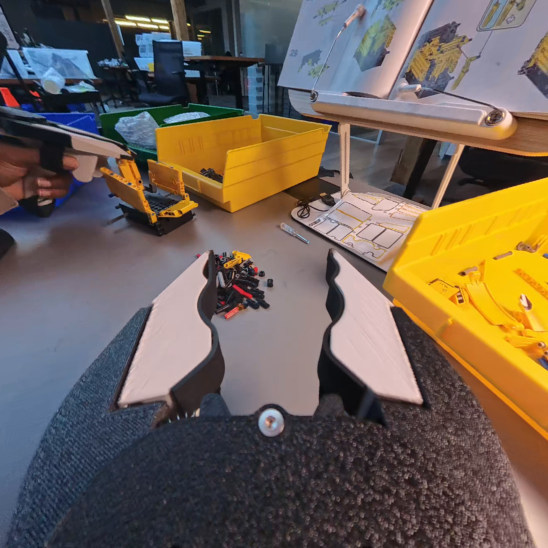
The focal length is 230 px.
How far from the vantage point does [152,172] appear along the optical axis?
38.9 centimetres

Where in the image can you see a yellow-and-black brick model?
[154,204]

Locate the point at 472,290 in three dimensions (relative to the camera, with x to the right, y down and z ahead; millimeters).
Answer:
(219, 18, 254)

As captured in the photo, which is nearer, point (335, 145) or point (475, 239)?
point (475, 239)

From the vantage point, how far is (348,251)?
1.067 feet

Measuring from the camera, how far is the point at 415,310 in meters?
0.21

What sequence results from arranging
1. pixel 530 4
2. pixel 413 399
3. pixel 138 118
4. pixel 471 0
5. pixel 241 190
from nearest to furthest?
pixel 413 399, pixel 530 4, pixel 471 0, pixel 241 190, pixel 138 118

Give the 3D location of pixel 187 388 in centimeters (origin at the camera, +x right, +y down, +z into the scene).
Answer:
(-2.4, 3.2, 6.3)

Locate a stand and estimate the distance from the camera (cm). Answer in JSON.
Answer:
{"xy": [415, 118], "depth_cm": 22.5}

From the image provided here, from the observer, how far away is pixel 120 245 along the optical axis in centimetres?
32.6

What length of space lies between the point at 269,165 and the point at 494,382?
0.39 meters

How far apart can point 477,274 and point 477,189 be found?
2509 millimetres

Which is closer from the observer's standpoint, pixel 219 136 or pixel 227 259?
pixel 227 259

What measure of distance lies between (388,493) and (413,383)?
0.097ft

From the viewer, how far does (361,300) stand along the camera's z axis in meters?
0.09

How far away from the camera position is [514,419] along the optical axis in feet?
0.56

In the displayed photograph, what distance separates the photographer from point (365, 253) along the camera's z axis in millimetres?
308

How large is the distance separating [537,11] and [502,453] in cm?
29.7

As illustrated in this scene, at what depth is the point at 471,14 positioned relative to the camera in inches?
7.63
